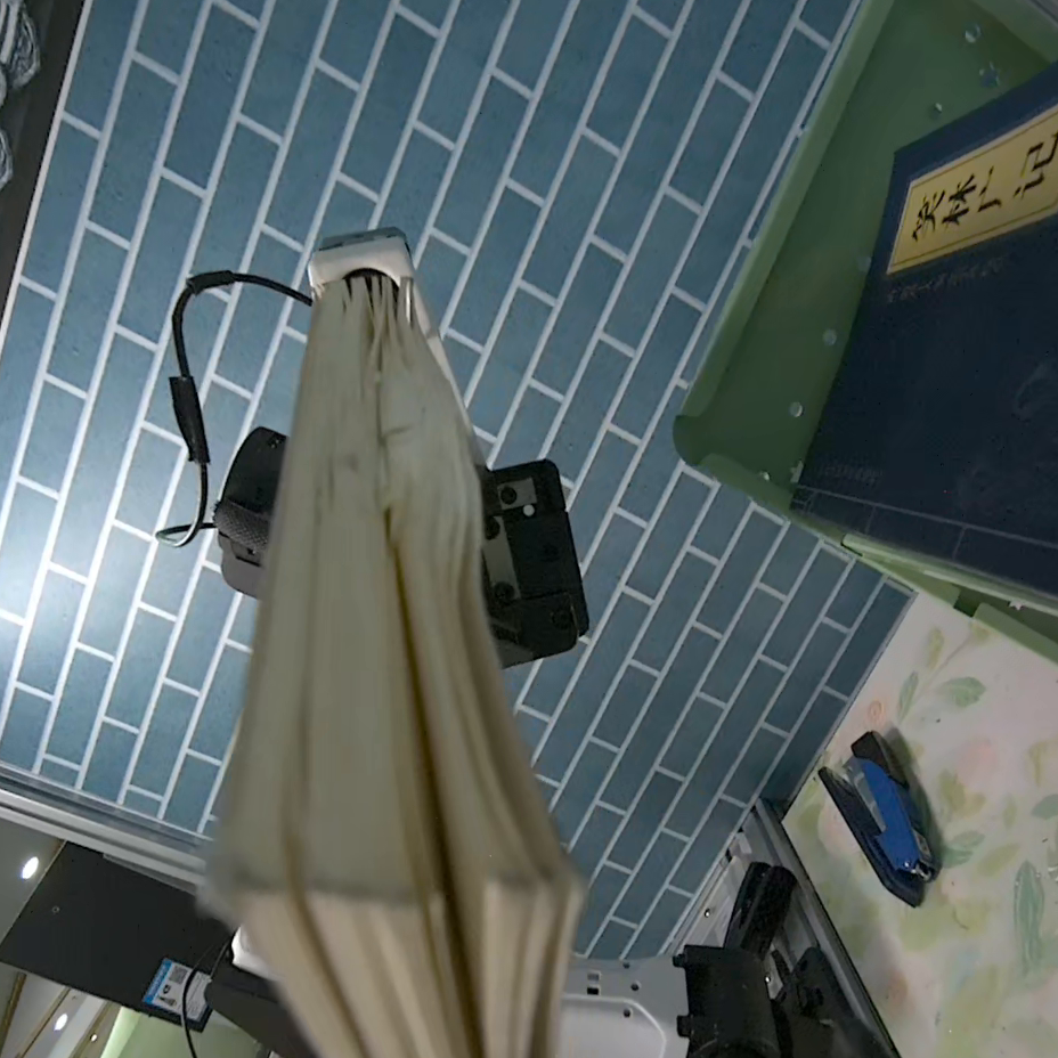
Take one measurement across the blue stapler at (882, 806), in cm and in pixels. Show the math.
Actual size ≈ 12.6 cm
Endpoints: (851, 754), (928, 885)
Apparent size = sqrt((928 - 851)^2 + (885 - 754)^2) = 152 px
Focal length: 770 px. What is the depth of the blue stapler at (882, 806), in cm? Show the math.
Depth = focal length * actual size / apparent size = 770 * 12.6 / 152 = 63.8 cm
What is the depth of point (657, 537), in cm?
75.9
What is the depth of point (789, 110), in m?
0.66
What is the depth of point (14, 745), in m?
0.76
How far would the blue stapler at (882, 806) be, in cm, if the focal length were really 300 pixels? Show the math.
Depth = focal length * actual size / apparent size = 300 * 12.6 / 152 = 24.9 cm
